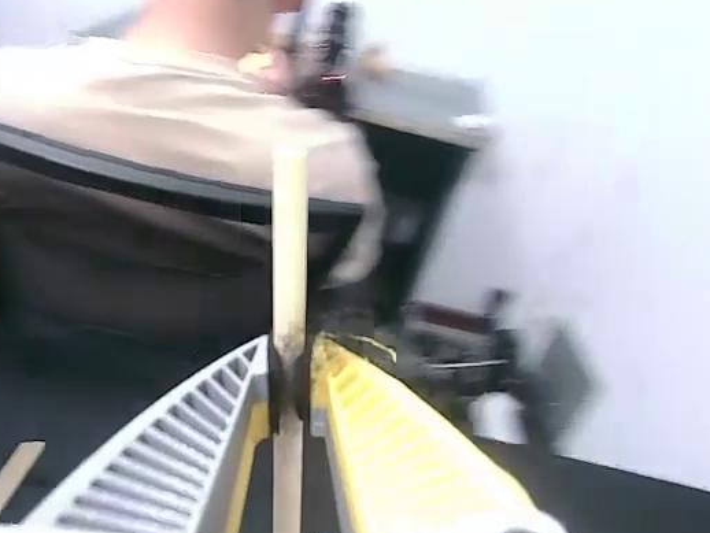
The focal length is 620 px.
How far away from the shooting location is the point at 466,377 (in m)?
1.91

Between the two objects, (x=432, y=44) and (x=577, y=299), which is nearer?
(x=577, y=299)

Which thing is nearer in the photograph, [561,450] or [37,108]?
[37,108]

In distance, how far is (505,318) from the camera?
210.0 cm

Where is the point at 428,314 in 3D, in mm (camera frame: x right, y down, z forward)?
(257, 168, 2218)

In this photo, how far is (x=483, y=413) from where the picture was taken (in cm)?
163.2

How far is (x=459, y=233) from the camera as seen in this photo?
213.5 centimetres

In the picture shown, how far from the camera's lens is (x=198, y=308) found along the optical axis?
0.72 meters

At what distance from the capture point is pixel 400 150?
6.265 feet

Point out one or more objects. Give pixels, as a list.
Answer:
- single chopstick (291, 233)

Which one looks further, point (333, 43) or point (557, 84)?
point (557, 84)

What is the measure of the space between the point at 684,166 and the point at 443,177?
72.7cm

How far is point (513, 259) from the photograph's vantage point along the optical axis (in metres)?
2.11

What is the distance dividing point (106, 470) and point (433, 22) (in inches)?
85.73

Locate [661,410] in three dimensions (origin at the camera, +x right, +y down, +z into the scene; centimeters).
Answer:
(59.1, 27.7, 126.5)

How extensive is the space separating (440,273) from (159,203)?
1719 millimetres

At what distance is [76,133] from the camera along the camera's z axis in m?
0.59

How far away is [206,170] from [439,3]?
1.66 metres
